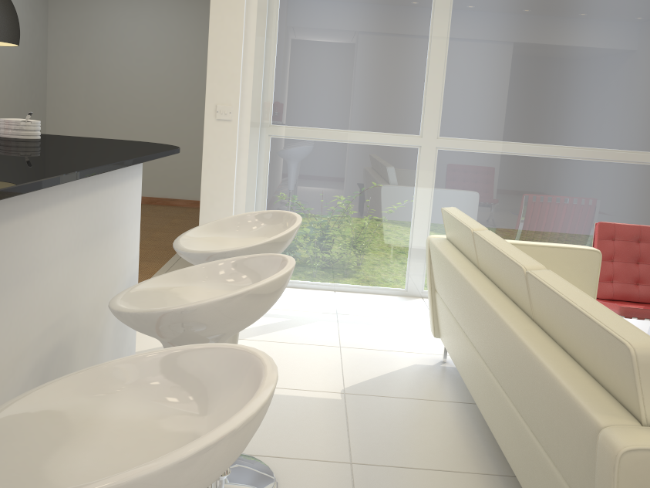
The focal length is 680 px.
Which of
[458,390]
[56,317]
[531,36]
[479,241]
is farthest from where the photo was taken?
[531,36]

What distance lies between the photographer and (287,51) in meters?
5.14

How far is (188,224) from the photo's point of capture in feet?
26.4

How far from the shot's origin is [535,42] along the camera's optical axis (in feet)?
16.9

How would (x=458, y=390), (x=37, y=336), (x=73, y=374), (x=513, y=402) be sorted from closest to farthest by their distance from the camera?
(x=73, y=374)
(x=37, y=336)
(x=513, y=402)
(x=458, y=390)

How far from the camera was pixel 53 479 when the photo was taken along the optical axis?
859 mm

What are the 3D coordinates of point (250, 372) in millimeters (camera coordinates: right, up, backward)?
(-109, -188, -1009)

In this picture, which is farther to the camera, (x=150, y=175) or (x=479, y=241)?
(x=150, y=175)

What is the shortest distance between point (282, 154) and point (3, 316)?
401cm

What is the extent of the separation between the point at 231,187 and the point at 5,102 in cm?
433

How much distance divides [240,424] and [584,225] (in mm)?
5086

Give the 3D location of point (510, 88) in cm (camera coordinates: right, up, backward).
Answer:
(141, 118, -521)

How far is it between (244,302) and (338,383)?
2.22 m

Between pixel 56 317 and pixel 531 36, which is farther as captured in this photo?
pixel 531 36

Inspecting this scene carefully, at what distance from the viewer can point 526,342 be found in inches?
82.7

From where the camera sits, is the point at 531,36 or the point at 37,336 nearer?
the point at 37,336

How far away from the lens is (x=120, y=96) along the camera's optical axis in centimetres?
913

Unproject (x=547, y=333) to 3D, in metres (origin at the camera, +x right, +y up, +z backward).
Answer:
(0.70, -0.28, -2.19)

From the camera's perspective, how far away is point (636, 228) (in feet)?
14.9

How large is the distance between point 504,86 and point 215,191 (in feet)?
7.69

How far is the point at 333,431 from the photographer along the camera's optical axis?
305cm

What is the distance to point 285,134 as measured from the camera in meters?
5.25

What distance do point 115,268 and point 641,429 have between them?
5.03 feet
